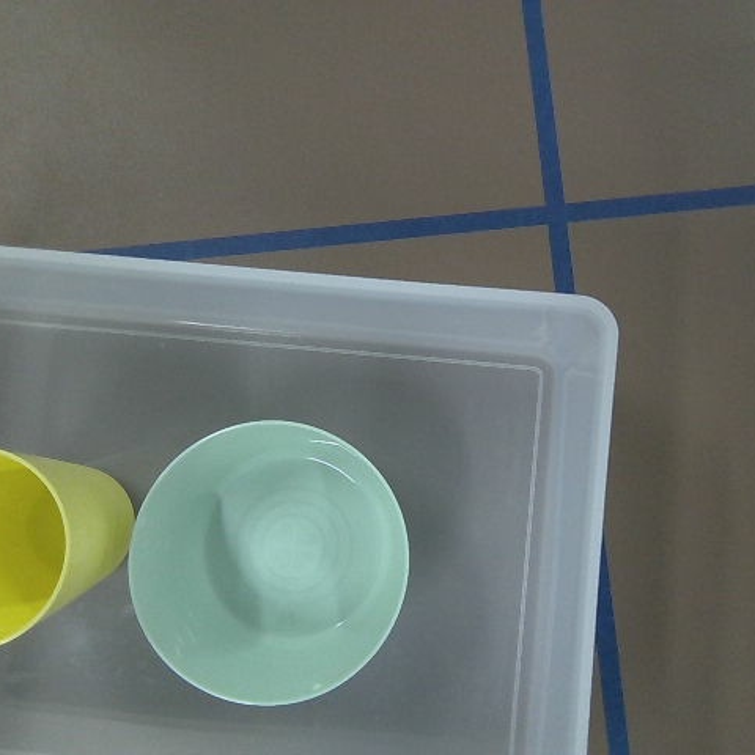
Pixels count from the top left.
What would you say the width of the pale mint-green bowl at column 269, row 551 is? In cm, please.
11.9 centimeters
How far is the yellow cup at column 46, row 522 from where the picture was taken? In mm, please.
353 millimeters
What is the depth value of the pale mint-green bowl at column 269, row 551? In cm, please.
35.9 centimeters
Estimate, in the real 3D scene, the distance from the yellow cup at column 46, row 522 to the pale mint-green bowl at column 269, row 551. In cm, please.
10.8 centimeters
